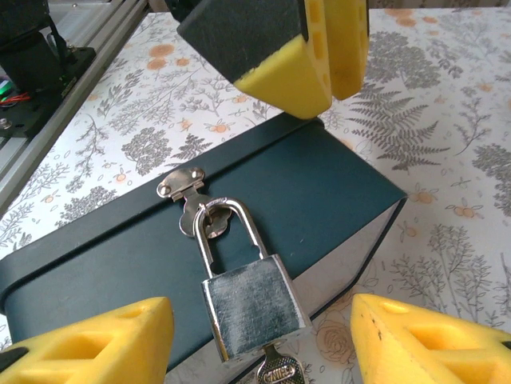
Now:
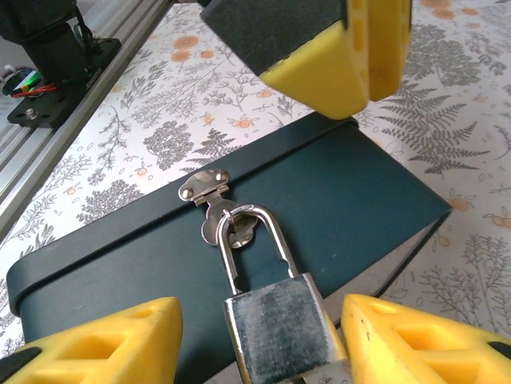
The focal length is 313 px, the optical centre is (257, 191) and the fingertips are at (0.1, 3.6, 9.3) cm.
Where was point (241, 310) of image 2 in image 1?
[216, 289]
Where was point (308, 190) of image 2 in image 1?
[277, 183]
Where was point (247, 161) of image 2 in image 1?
[221, 159]
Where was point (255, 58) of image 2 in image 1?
[229, 67]
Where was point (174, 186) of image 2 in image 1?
[152, 184]
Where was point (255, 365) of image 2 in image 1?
[229, 335]
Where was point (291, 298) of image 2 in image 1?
[261, 277]
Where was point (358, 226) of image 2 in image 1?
[323, 213]
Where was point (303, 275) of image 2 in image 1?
[272, 256]
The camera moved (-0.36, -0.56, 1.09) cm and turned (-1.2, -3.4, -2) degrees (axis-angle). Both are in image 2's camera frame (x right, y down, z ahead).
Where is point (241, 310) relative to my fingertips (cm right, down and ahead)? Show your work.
Same point in image 1: (216, 289)
Lens distortion: small
Without the rotation = (216, 289) rotated by (1.2, 3.4, 2) degrees = (232, 280)
Parallax in y = 280 − 310 = -30 px
Pixels from centre = 280 − 191 = 89 px
Depth = (focal length × move down − pixels from centre × move ahead) / parallax = (313 × (-0.56) − 89 × 1.09) / (-30) = (-175.28 − 97.01) / (-30) = -272.29 / (-30) = 9.1 cm
Right of the camera = (x − centre x) × depth / focal length = (241 − 257) × 9.1 / 313 = -0.5 cm
Down from the camera = (y − centre y) × depth / focal length = (310 − 191) × 9.1 / 313 = 3.5 cm
Offset = (right, down, depth) − fingertips = (-0.5, 3.5, 9.1) − (0.1, 3.6, 9.3) = (-0.6, -0.1, -0.2) cm
Between the fingers? yes
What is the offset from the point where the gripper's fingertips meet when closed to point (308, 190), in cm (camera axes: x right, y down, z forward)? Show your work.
Same point in image 1: (277, 183)
Lens distortion: small
Without the rotation = (277, 183) rotated by (1.2, 3.4, 2) degrees = (296, 177)
Parallax in y = 177 − 190 = -13 px
Pixels from centre = 177 − 191 = -14 px
Depth = (focal length × move down − pixels from centre × move ahead) / parallax = (313 × (-0.56) − (-14) × 1.09) / (-13) = (-175.28 − (-15.26)) / (-13) = -160.02 / (-13) = 12.3 cm
Right of the camera = (x − centre x) × depth / focal length = (308 − 257) × 12.3 / 313 = 2.0 cm
Down from the camera = (y − centre y) × depth / focal length = (190 − 191) × 12.3 / 313 = 0.0 cm
Offset = (right, down, depth) − fingertips = (2.0, 0.0, 12.3) − (0.1, 3.6, 9.3) = (1.9, -3.6, 3.0) cm
Between the fingers? no
